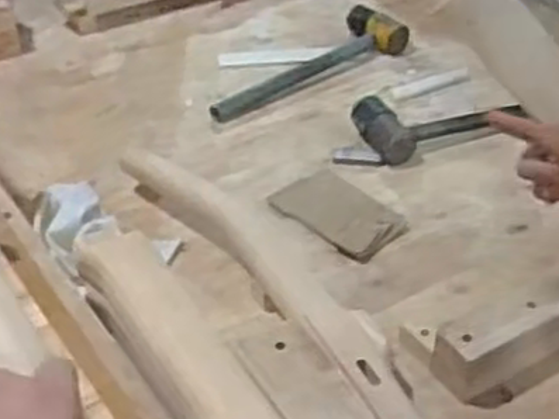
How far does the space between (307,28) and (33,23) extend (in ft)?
1.271

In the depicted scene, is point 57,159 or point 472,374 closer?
point 472,374

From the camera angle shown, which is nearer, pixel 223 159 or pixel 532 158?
pixel 532 158

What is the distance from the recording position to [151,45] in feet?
4.660

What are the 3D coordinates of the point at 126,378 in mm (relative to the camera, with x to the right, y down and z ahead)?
(-113, 126, 703)

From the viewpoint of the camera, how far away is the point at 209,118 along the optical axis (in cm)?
121.8

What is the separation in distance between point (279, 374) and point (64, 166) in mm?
515

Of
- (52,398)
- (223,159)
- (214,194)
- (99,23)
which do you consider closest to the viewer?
(52,398)

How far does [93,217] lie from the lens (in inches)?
39.33

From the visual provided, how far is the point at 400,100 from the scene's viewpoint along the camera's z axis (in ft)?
4.151

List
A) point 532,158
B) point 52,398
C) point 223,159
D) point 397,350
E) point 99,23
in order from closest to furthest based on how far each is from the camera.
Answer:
point 52,398 → point 532,158 → point 397,350 → point 223,159 → point 99,23

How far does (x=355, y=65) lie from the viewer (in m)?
1.322

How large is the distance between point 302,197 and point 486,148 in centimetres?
24.6

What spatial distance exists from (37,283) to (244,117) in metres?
0.509

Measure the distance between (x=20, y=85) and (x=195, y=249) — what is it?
399 mm

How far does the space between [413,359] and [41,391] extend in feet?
1.549

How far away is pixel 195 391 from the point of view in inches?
25.46

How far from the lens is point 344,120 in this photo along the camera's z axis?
1209mm

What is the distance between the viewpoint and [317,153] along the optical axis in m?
1.174

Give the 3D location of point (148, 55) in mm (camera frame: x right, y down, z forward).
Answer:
(-177, -210, 1350)

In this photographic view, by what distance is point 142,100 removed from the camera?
1.275 meters

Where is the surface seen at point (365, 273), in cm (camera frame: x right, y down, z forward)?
(9.1, 6.8, 99.6)

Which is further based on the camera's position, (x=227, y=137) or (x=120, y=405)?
(x=227, y=137)
